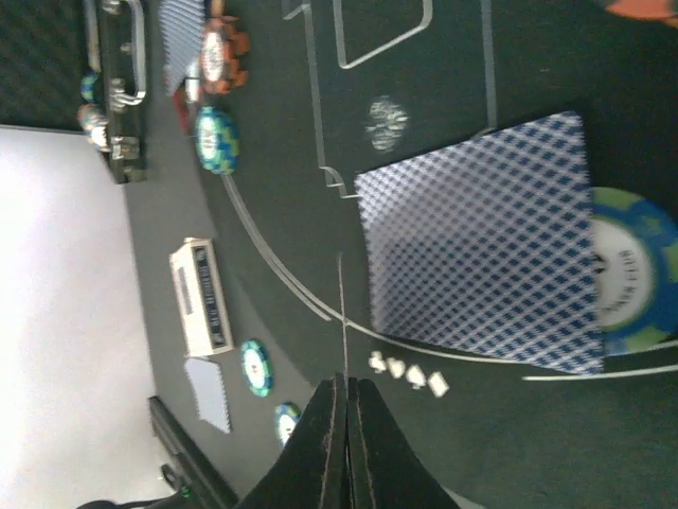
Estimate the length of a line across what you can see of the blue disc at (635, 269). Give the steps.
Physical size ≈ 3.5 cm
Edge pixels: (635, 194), (635, 351)
Apparent size = 351 - 194 = 157 px
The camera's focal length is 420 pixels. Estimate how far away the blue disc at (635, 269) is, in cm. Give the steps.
Distance = focal length * physical size / apparent size = 420 * 3.5 / 157 = 9.4 cm
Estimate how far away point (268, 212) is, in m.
0.236
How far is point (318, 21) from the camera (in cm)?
17.2
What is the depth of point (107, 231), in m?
0.696
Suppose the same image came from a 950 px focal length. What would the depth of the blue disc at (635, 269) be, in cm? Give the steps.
Distance = focal length * physical size / apparent size = 950 * 3.5 / 157 = 21.2 cm
